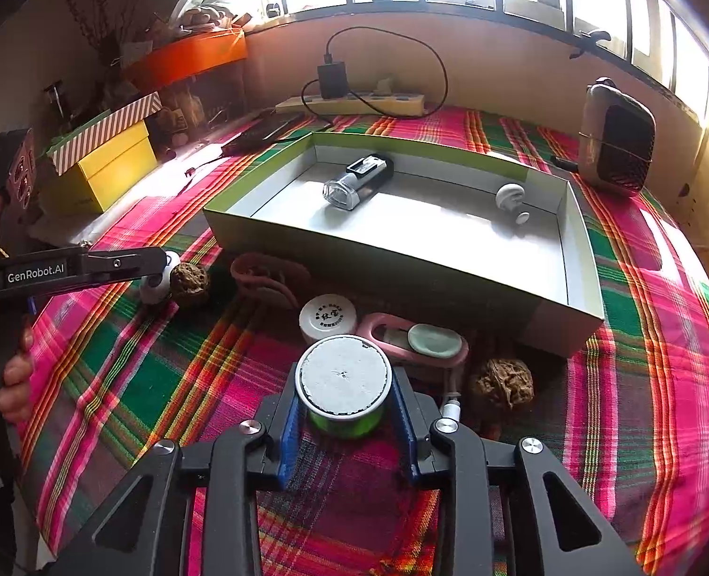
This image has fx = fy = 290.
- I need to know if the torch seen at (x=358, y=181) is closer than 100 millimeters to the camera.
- no
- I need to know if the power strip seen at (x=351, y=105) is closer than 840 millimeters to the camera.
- yes
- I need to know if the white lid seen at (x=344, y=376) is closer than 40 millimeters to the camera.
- no
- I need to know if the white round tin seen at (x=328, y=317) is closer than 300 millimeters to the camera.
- yes
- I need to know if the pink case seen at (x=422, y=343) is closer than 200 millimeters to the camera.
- yes
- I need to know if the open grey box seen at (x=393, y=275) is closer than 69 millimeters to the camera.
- no
